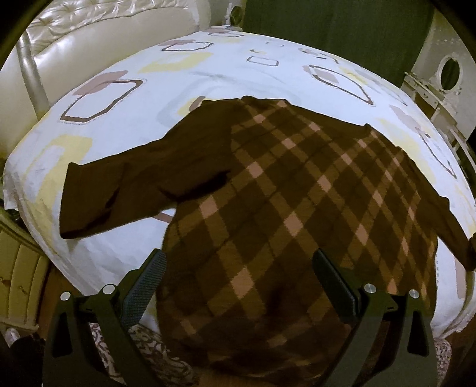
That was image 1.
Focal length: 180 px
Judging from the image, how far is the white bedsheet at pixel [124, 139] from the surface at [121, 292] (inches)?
Approximately 9.8 inches.

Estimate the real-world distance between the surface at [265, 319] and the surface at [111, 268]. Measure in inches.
Approximately 5.9 inches.

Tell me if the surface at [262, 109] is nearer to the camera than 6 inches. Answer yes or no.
No.

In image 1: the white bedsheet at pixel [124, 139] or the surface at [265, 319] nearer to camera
The surface at [265, 319].

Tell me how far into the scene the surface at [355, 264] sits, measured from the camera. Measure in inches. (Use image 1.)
Approximately 5.7 inches.

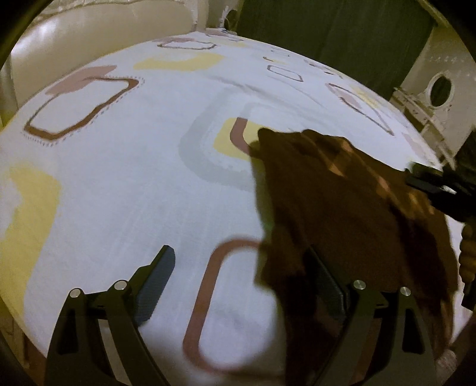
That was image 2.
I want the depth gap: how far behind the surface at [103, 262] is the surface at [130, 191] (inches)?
Approximately 1.4 inches.

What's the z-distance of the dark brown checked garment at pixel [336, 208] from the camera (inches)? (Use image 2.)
Approximately 5.5 inches.

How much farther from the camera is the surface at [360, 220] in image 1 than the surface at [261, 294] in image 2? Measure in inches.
2.8 inches.

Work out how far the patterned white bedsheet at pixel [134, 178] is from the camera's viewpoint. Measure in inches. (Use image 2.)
Approximately 5.2 inches.

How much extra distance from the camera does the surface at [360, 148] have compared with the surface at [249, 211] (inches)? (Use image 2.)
Approximately 4.3 inches.

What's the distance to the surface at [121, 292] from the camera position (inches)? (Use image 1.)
Approximately 2.4 inches.

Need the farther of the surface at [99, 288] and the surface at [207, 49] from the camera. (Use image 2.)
The surface at [207, 49].

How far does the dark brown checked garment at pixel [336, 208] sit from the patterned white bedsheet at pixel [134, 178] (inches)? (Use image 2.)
Approximately 6.8 inches.

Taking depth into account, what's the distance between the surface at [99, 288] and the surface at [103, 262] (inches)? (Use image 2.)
Approximately 0.7 inches.

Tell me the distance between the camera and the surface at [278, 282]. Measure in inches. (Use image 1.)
Approximately 5.4 inches.

